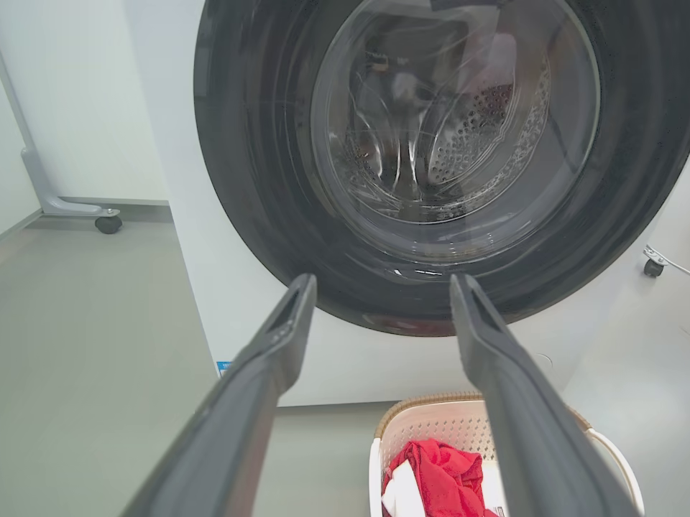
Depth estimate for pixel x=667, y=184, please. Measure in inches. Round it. ~14 in
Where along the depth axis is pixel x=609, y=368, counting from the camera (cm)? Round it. ~70 cm
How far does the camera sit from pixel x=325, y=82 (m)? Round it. ~0.34 m
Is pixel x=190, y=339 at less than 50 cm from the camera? nope
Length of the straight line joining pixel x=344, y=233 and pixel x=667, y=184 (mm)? ~366 mm
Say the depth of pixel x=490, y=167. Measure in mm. ~410 mm
